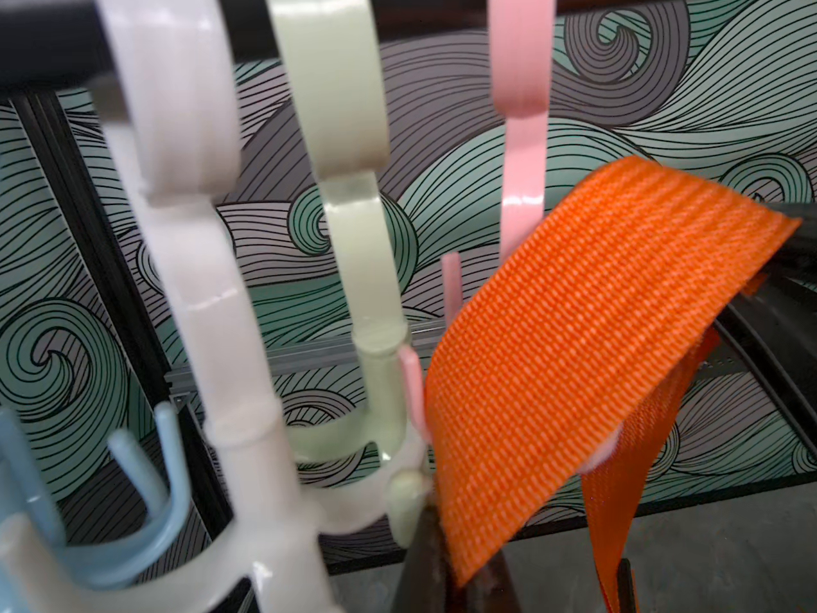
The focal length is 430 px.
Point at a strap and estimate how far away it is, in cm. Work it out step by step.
Location: (588, 319)
Edge pixels: (483, 564), (673, 170)
Size in pixels = sqrt((673 - 483)**2 + (564 - 170)**2) = 437 px
Real size ~ 7.7 cm
Distance from the camera = focal length * real size / size in pixels = 430 * 7.7 / 437 = 7.6 cm
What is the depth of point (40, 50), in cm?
5.8
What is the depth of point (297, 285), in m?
0.610
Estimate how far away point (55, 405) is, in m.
0.474
